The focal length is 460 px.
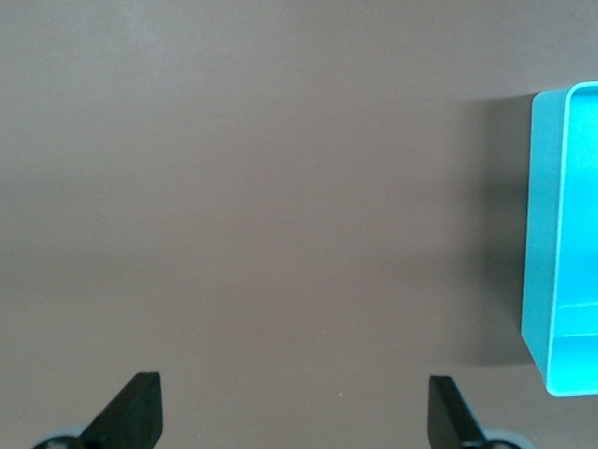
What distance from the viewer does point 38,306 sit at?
2.001ft

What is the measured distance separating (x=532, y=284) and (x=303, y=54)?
36.5cm

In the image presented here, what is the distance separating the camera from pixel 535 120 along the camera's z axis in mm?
475

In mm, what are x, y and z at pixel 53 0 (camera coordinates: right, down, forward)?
(-263, -241, 502)

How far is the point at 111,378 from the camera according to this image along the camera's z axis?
63.1cm

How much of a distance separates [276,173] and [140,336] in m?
0.283

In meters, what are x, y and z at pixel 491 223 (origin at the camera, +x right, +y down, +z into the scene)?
(0.226, -0.001, 0.520)

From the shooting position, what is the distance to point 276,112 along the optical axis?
1.673 feet

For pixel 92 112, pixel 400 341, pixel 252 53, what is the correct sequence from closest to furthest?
pixel 252 53
pixel 92 112
pixel 400 341

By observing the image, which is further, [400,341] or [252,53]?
[400,341]

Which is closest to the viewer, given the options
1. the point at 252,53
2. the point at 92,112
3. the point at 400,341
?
the point at 252,53

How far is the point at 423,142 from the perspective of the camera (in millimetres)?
503

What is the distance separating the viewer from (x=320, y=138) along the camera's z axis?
1.683ft

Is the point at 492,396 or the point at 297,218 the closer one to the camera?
the point at 297,218

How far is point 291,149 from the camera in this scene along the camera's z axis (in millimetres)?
520

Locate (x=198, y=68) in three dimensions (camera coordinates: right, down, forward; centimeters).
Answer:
(-11.0, -17.1, 50.6)

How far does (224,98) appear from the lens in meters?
0.512

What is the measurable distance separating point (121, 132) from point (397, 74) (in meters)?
0.318

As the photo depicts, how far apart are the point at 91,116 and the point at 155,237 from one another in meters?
0.157

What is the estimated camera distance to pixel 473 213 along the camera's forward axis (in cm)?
51.9

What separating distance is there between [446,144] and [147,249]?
37.8 cm

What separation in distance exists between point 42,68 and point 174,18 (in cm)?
16.3

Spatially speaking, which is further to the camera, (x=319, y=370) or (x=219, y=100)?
(x=319, y=370)
